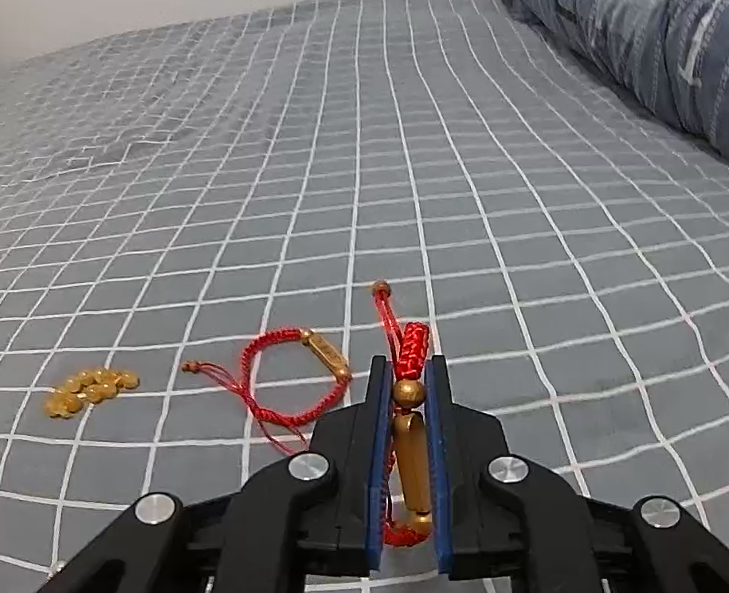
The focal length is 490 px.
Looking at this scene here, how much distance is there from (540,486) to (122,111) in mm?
837

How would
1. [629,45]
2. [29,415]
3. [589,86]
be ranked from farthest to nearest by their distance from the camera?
[589,86] > [629,45] > [29,415]

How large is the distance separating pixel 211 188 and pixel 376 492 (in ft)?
1.436

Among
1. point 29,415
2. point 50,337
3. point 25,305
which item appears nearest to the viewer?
point 29,415

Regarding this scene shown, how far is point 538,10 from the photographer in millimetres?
750

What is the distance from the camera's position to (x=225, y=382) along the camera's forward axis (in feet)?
0.841

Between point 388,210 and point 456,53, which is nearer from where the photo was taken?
point 388,210

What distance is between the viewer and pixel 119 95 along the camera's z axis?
76.8 cm

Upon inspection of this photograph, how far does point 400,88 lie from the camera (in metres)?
0.657

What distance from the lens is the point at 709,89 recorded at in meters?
0.395

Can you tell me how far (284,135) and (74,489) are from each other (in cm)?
46.4

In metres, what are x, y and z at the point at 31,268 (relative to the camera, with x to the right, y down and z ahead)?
(-0.304, -0.018, 0.372)

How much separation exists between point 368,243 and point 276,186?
145mm

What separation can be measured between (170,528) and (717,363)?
275 mm

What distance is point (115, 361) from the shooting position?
0.276 m

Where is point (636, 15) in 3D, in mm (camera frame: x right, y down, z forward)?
(336, -349, 471)

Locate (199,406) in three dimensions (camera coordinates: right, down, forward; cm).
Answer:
(-8.8, 5.9, 24.6)

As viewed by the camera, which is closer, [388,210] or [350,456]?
[350,456]

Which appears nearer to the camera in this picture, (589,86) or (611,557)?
(611,557)

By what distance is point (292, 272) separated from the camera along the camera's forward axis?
1.092 ft

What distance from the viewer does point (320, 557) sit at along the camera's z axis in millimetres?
64

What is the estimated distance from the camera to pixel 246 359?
268 millimetres

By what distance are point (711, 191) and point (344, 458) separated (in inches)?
17.81
